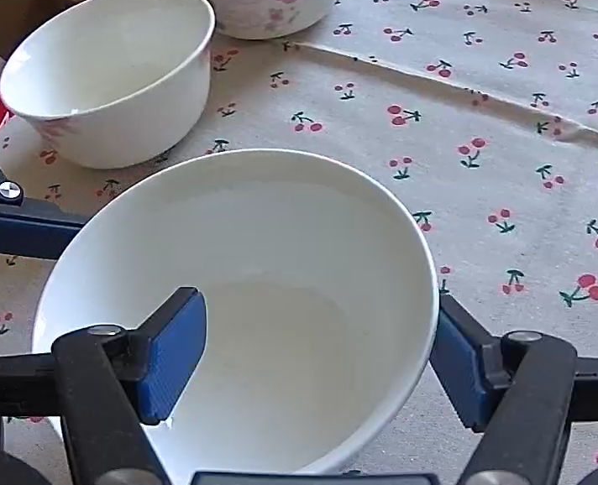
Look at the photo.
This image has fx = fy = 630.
Input: Estimate depth: pixel [91, 20].
Output: around 316 millimetres
Input: For this image, is the table near [547, 89] less than 200 millimetres away from the camera?
Output: no
Input: Tell me how far it is between the table near [547, 89] and pixel [306, 315].
Output: around 197 millimetres
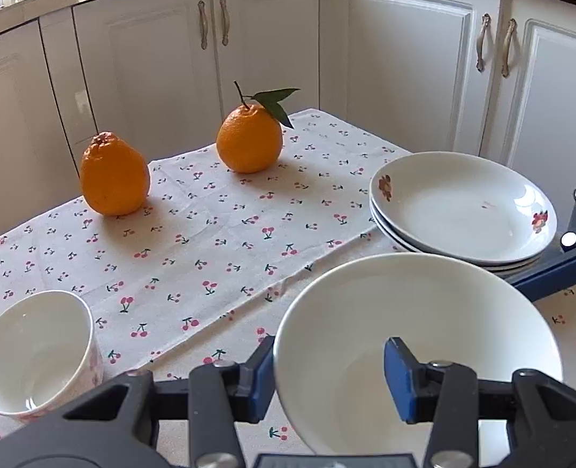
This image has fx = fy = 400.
Input: Estimate depth: the cloth near [211, 235].
Output: around 392 millimetres
Input: For this image, is the small bowl near [35, 358] less than 450 millimetres away from the camera?
Output: yes
Input: Tell me how far it is between pixel [476, 73] and the small bowl near [35, 358].
Output: around 974 millimetres
